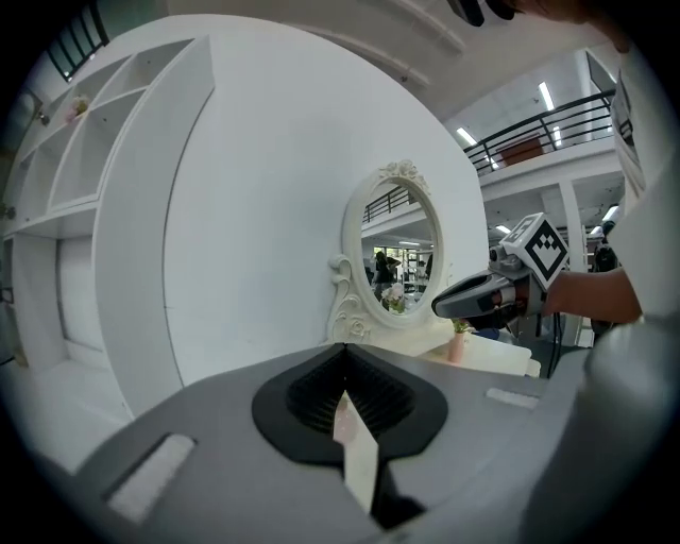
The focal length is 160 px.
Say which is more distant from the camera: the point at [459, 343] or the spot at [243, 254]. Depth comparison of the point at [459, 343] and the spot at [243, 254]: the farther is the point at [459, 343].
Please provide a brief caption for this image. Gripper's view of an ornate vanity mirror
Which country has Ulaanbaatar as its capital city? Ulaanbaatar is the capital city of Mongolia.
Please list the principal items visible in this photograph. Gripper jaws, oval mirror, white shelving, pink vase, handheld device with a patterned marker, railing
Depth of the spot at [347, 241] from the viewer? Seen from the camera, the spot at [347, 241] lies at a depth of 0.513 m.
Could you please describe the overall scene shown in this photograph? A wide-angle camera looks over a grey gripper with black jaws towards a white wall and an ornate oval mirror. White shelving stands on the left, while on the right a person's arm extends towards a second device bearing a black-and-white patterned marker. An upper level with a dark railing and bright ceiling lights is visible in the background.
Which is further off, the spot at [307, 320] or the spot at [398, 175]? Of the spot at [307, 320] and the spot at [398, 175], the more distant from the viewpoint is the spot at [398, 175].
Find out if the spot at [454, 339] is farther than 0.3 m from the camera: yes
